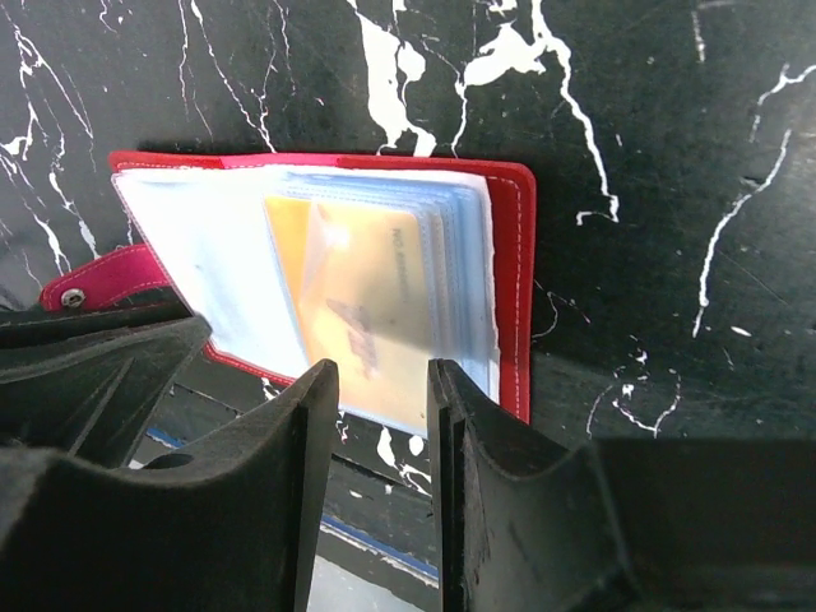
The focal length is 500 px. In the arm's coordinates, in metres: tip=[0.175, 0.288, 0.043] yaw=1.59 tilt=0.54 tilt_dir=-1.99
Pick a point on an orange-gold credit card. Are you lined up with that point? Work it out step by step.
Orange-gold credit card: pixel (349, 258)
Spot straight below the gripper: (403, 340)
Error right in the picture ≈ -0.017 m
Error up in the picture ≈ 0.026 m
Picture right, in the arm's axes = (cos(yaw), sin(yaw)) = (cos(1.59), sin(1.59)) = (-0.019, 1.000)
Picture up, in the arm's axes = (-sin(yaw), cos(yaw)) = (-1.000, -0.019)
Move = error right × picture right + error up × picture up = -0.017 × (-0.019, 1.000) + 0.026 × (-1.000, -0.019) = (-0.026, -0.017) m
Target = tip + move = (0.175, 0.288) + (-0.026, -0.017) = (0.149, 0.271) m
Length of the move = √((-0.026)² + (-0.017)²) = 0.031 m
Lined up (within 0.02 m)? 0.031 ≥ 0.02, so no
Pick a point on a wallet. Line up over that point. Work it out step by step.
Wallet: pixel (378, 264)
Spot straight below the gripper: (403, 340)
Error right in the picture ≈ -0.007 m
Error up in the picture ≈ 0.027 m
Picture right, in the arm's axes = (cos(yaw), sin(yaw)) = (cos(1.59), sin(1.59)) = (-0.019, 1.000)
Picture up, in the arm's axes = (-sin(yaw), cos(yaw)) = (-1.000, -0.019)
Move = error right × picture right + error up × picture up = -0.007 × (-0.019, 1.000) + 0.027 × (-1.000, -0.019) = (-0.027, -0.008) m
Target = tip + move = (0.175, 0.288) + (-0.027, -0.008) = (0.148, 0.280) m
Length of the move = √((-0.027)² + (-0.008)²) = 0.028 m
Already lined up (within 0.02 m)? 0.028 ≥ 0.02, so no
